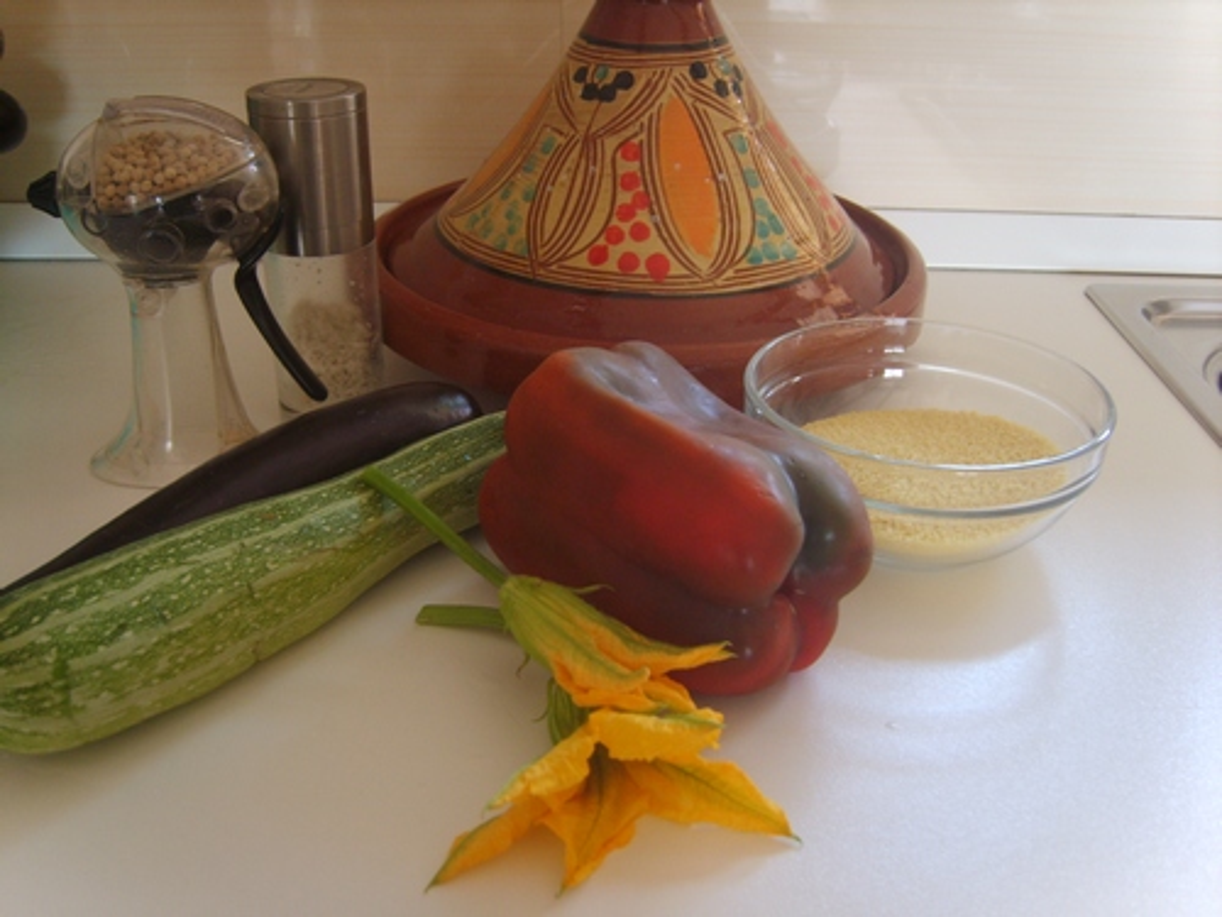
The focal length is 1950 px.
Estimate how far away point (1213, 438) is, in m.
0.837
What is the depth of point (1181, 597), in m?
0.729
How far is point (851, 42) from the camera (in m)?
0.947
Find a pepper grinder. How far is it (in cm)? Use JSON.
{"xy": [323, 233], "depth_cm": 77.7}
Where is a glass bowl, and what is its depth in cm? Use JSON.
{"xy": [939, 429], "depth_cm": 77.3}
